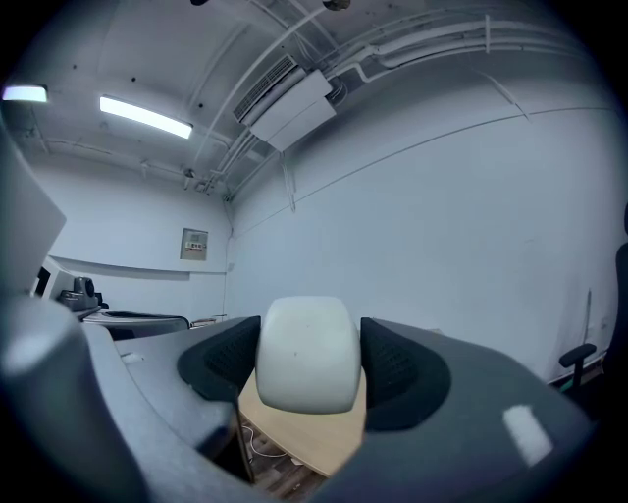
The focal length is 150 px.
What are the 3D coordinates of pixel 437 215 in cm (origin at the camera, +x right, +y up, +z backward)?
(80.4, 21.0, -79.6)

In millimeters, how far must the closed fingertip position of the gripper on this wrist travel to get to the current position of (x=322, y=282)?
1187

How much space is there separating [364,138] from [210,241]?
2578 millimetres

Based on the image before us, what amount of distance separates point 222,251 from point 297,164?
72.49 inches

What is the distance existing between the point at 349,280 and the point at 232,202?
257.1cm

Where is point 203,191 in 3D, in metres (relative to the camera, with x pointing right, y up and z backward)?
(-1.904, 0.980, -2.136)

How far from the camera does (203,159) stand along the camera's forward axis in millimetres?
1642

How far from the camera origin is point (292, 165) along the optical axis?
1706 millimetres

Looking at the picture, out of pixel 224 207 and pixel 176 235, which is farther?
pixel 224 207

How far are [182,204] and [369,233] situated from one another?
8.974ft

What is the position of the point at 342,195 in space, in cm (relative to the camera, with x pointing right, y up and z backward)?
(25.3, 45.1, -124.4)

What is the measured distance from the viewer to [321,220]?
1350 mm

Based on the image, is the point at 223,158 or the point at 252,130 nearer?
the point at 252,130

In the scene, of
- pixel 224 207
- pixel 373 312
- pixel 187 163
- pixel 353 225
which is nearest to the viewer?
pixel 373 312

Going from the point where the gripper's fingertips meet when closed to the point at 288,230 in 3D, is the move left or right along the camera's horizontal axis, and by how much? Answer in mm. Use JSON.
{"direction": "left", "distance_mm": 262}

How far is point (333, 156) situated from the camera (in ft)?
4.449

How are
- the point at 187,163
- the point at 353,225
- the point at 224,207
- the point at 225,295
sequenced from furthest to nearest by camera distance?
1. the point at 224,207
2. the point at 225,295
3. the point at 187,163
4. the point at 353,225

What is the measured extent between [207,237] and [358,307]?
96.31 inches

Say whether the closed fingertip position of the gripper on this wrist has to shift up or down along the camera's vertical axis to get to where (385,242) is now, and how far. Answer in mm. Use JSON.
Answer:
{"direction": "up", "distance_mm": 93}

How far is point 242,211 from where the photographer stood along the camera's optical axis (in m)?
2.290

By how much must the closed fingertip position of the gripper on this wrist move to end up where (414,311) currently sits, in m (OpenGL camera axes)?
(0.661, -0.364, -0.708)

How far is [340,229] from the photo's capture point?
1219mm

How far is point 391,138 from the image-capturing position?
1013 millimetres

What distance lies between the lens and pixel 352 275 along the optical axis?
1110mm

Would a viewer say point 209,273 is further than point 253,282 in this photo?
Yes

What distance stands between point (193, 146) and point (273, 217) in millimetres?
1441

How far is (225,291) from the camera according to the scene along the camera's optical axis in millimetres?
2220
